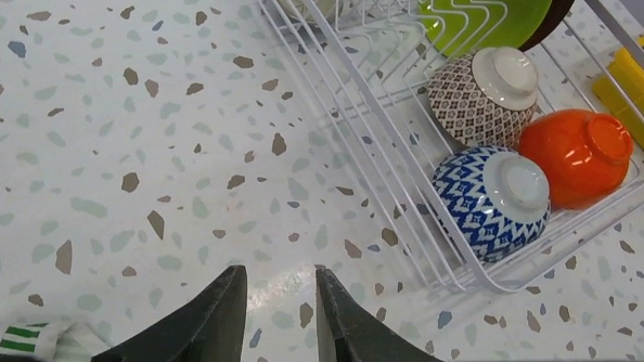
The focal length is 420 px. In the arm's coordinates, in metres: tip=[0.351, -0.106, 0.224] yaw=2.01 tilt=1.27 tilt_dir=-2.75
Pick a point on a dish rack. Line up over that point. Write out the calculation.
Dish rack: pixel (365, 57)
Spot straight below the gripper: (241, 345)
Gap right in the picture ≈ 0.119 m
Gap up in the picture ≈ 0.313 m
Picture right, in the arm's axes = (cos(yaw), sin(yaw)) = (cos(2.01), sin(2.01)) = (-0.425, 0.905)
Picture up, in the arm's axes = (-sin(yaw), cos(yaw)) = (-0.905, -0.425)
Move = gap right × picture right + gap up × picture up = 0.119 × (-0.425, 0.905) + 0.313 × (-0.905, -0.425) = (-0.334, -0.025) m
Goal = tip + move = (0.351, -0.106) + (-0.334, -0.025) = (0.017, -0.131) m
Distance to move = √((-0.334)² + (-0.025)²) = 0.335 m
Already lined up (within 0.02 m)? 0.335 ≥ 0.02, so no
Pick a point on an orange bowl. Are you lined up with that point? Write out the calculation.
Orange bowl: pixel (582, 149)
Spot straight below the gripper: (241, 345)
Gap right in the picture ≈ 0.309 m
Gap up in the picture ≈ 0.180 m
Picture right, in the arm's axes = (cos(yaw), sin(yaw)) = (cos(2.01), sin(2.01)) = (-0.425, 0.905)
Picture up, in the arm's axes = (-sin(yaw), cos(yaw)) = (-0.905, -0.425)
Move = gap right × picture right + gap up × picture up = 0.309 × (-0.425, 0.905) + 0.180 × (-0.905, -0.425) = (-0.294, 0.203) m
Goal = tip + move = (0.351, -0.106) + (-0.294, 0.203) = (0.057, 0.097) m
Distance to move = √((-0.294)² + 0.203²) = 0.357 m
Lined up (within 0.02 m)? 0.357 ≥ 0.02, so no
